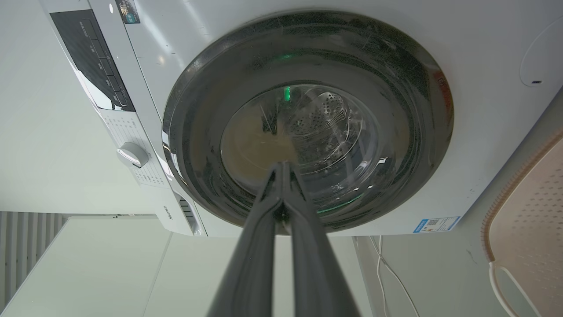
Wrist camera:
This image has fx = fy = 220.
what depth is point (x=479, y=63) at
Approximately 13.1 in.
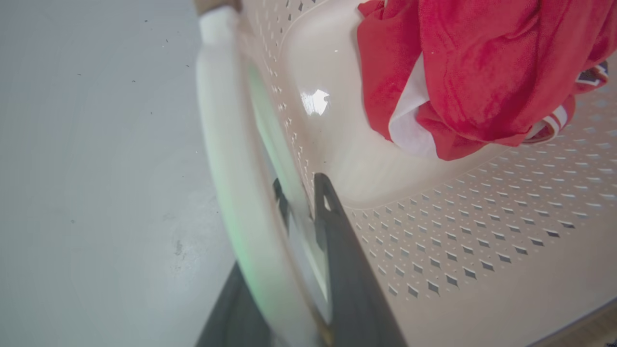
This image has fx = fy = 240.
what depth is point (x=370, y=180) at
Approximately 9.2 in.
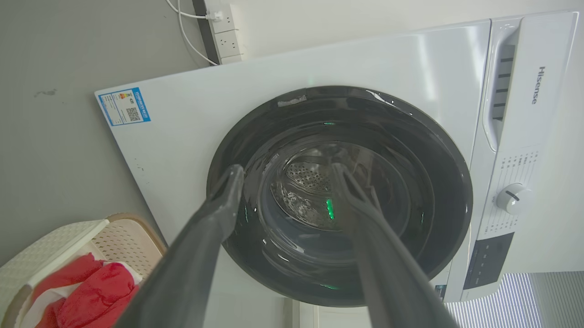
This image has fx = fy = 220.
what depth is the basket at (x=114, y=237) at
Approximately 16.8 in.
